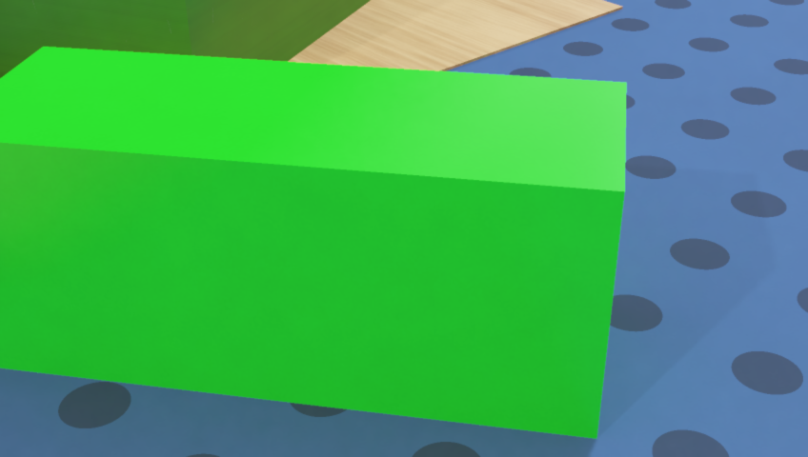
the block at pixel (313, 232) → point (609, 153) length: 2.3 in
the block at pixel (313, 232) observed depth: 7.8 in
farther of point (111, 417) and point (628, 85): point (628, 85)
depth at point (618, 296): 10.1 in
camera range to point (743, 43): 15.8 in
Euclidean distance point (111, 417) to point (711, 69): 10.1 in
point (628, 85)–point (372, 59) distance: 3.7 in
